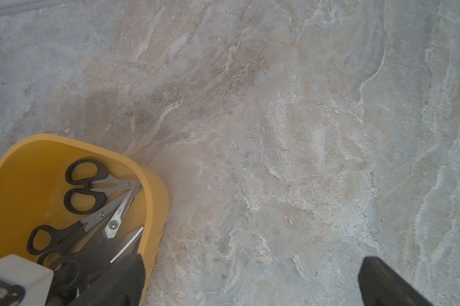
Is the box at (17, 182) leftward or rightward of the gripper? left
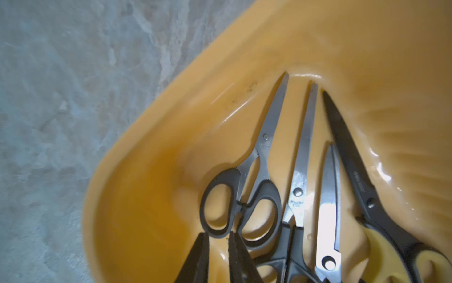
Is the small black-handled scissors at (263, 149) leftward or rightward of the gripper? right
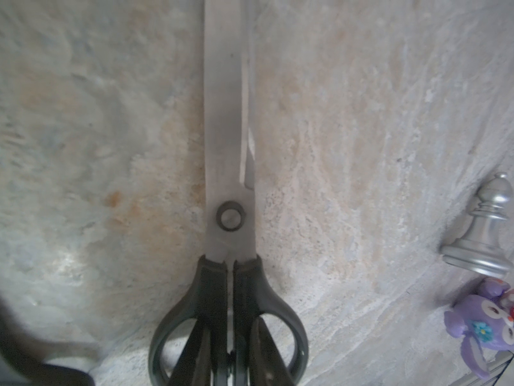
Is the silver pawn at (480, 230) leftward or rightward of the gripper? right
